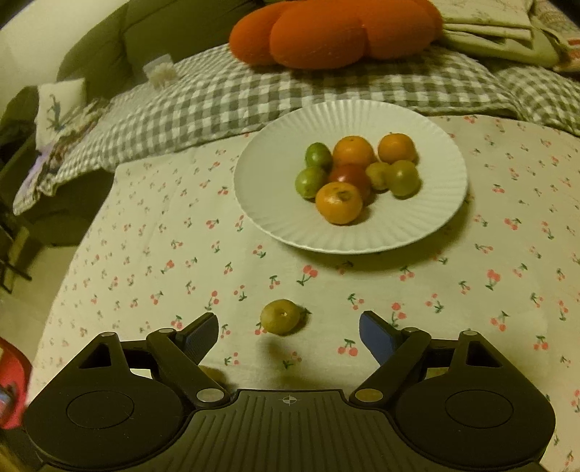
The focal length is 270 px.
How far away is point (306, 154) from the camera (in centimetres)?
25.4

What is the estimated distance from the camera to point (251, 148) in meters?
0.263

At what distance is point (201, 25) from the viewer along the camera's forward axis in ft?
2.027

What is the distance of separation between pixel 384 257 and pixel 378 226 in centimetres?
2.6

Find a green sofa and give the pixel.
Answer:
(108,47)

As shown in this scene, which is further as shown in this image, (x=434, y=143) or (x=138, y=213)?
(x=138, y=213)

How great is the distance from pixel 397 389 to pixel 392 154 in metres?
0.214

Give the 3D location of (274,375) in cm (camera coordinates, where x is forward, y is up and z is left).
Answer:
(17.8, -8.8, 1.2)

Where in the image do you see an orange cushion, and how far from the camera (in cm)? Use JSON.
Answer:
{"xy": [326, 32], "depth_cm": 25.0}

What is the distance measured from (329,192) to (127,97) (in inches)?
35.72

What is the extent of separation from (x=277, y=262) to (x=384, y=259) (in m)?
0.089

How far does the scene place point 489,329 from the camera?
5.88 inches

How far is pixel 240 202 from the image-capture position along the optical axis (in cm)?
21.9

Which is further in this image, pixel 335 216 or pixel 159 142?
pixel 159 142

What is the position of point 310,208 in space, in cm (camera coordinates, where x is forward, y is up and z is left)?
(23.2, 3.6, -1.7)

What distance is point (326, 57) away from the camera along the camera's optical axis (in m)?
0.276

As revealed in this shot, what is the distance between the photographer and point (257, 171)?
251 millimetres

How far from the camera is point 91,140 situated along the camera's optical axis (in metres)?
0.499

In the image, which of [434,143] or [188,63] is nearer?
[434,143]

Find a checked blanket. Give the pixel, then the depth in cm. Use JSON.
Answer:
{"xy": [253, 94], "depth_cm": 34.2}
